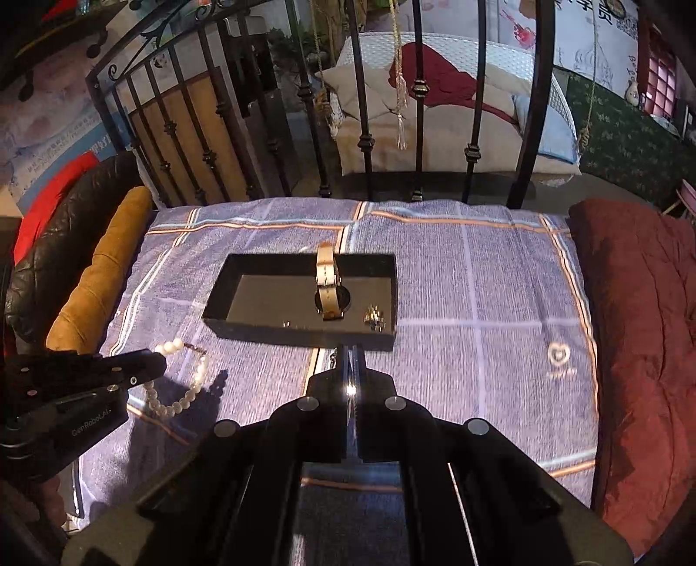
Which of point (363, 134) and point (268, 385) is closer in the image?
point (268, 385)

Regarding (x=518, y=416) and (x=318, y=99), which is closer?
(x=518, y=416)

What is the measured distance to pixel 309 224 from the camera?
0.383m

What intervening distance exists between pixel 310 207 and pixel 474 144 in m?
0.354

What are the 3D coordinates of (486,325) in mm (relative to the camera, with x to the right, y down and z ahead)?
(148, 47, 253)

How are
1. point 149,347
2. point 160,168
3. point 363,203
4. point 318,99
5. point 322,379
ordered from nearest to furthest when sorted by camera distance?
point 322,379 → point 149,347 → point 363,203 → point 160,168 → point 318,99

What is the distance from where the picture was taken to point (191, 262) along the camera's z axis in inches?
14.38

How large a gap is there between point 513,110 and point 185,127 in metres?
1.347

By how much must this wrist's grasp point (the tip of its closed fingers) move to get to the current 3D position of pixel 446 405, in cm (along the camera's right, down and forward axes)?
(9.0, 7.6, 8.2)

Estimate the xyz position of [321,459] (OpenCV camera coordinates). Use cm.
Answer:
(-0.7, 5.1, 6.5)

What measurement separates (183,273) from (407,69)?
1.366 m

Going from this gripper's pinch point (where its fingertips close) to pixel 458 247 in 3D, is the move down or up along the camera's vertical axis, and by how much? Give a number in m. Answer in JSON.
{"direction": "up", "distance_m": 0.079}

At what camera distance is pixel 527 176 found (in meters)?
0.442

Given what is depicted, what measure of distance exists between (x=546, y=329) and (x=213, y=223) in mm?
499

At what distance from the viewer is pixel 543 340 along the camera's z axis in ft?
0.742

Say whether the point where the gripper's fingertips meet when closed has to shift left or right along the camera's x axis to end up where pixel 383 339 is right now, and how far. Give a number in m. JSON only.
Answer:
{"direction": "right", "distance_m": 0.031}

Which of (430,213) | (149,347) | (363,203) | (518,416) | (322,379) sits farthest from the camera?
(363,203)

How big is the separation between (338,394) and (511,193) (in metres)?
0.609

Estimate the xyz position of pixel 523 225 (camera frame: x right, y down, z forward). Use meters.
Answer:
(0.259, -0.081, 0.325)

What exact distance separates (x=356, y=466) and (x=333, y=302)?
0.512ft

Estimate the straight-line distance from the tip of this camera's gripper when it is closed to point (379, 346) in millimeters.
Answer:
125

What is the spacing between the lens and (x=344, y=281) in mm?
314

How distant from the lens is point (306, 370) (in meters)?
0.253

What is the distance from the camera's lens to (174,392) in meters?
0.237

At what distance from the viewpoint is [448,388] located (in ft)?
0.725

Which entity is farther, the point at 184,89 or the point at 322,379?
the point at 184,89

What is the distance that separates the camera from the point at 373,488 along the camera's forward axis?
17.4 centimetres
